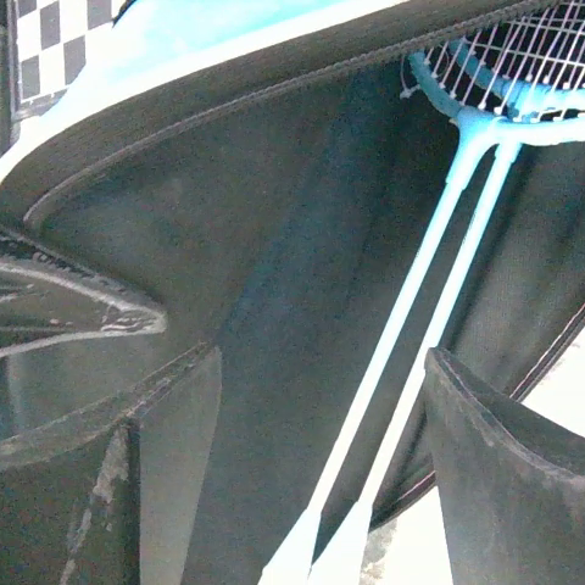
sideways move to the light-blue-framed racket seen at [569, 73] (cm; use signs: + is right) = 10
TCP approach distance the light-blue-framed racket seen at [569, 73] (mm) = 133
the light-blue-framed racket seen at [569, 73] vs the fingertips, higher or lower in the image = higher
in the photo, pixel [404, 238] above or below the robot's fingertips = above
